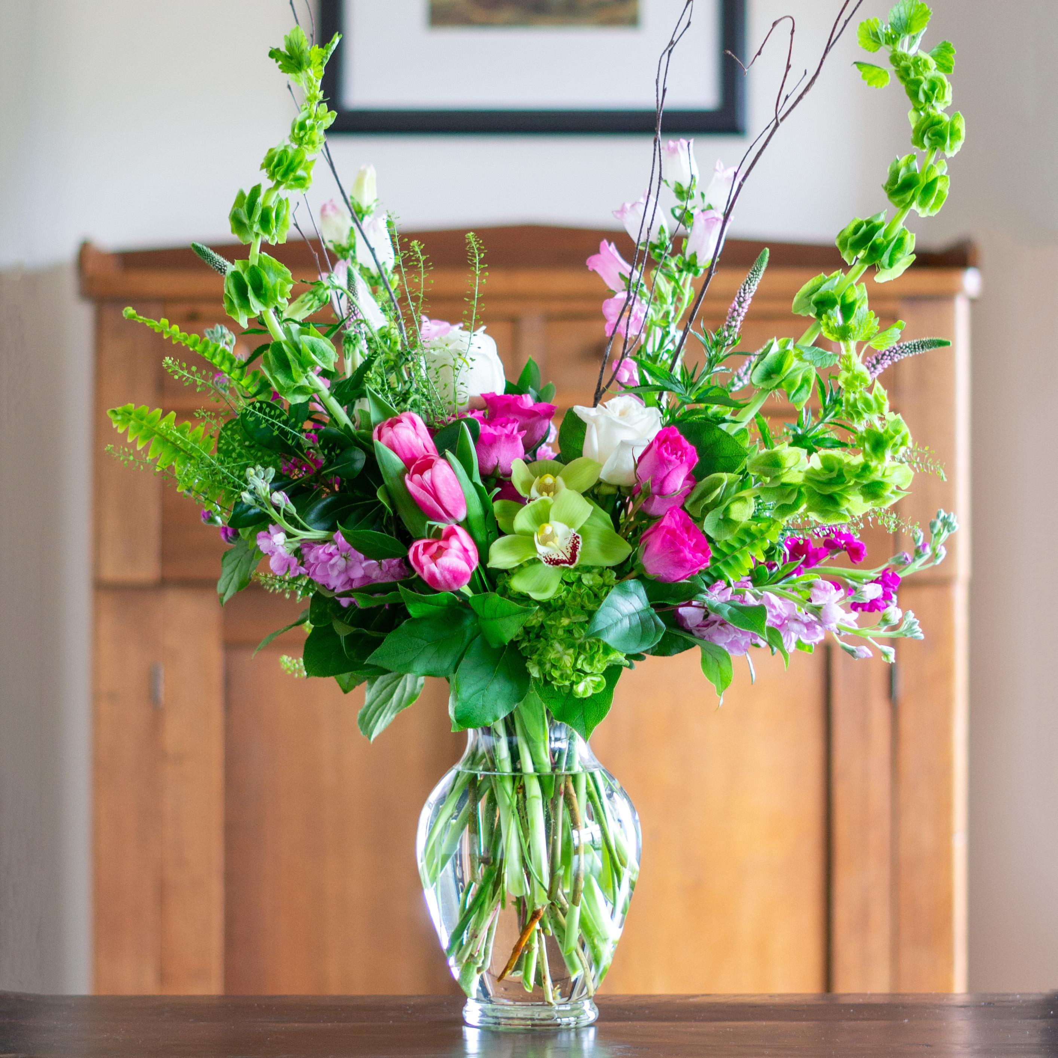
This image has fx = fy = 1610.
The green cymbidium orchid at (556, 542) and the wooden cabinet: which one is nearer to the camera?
Between the wooden cabinet and the green cymbidium orchid at (556, 542), the nearer to the camera turns out to be the green cymbidium orchid.
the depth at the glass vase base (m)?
In camera coordinates, the glass vase base has a depth of 1.27 m.
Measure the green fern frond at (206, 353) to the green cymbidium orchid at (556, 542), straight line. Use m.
From the green fern frond at (206, 353) to the green cymbidium orchid at (556, 542) it is 0.33 m.
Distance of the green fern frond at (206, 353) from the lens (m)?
From the viewpoint of this photo, the green fern frond at (206, 353) is 1.28 m away.
